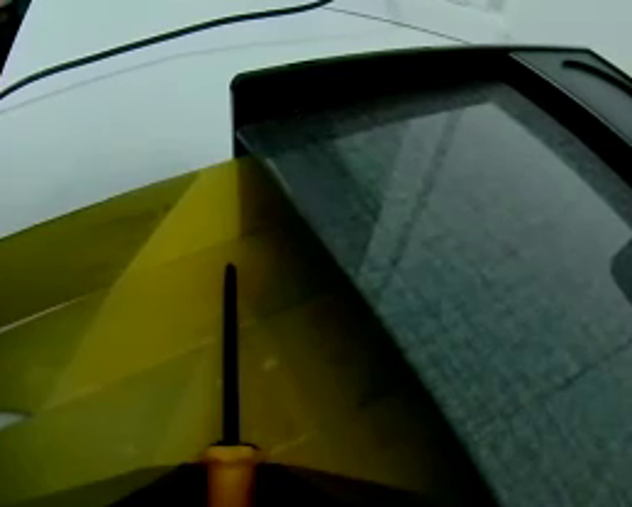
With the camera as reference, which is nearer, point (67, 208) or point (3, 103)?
point (67, 208)

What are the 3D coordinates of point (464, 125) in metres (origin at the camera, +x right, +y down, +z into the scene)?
(0.061, -0.051, 0.147)

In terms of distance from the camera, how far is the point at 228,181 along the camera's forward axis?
136 millimetres

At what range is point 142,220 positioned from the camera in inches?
4.99

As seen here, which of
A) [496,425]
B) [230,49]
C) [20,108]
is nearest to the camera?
[496,425]

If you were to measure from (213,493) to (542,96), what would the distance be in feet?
0.71

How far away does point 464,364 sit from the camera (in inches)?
3.26

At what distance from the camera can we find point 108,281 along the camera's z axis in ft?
0.45

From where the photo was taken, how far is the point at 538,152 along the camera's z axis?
5.70 inches

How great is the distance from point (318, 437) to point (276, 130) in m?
0.11

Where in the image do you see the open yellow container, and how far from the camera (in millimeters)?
(84, 318), 130 millimeters

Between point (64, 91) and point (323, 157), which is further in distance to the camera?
point (64, 91)

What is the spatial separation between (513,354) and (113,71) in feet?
1.12

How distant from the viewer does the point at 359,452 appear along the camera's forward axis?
0.12 metres

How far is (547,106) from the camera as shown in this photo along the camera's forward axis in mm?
167

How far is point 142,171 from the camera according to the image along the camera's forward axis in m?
0.20

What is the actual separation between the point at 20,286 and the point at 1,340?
32 millimetres

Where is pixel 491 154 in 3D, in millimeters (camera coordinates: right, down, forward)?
(67, -37, 137)
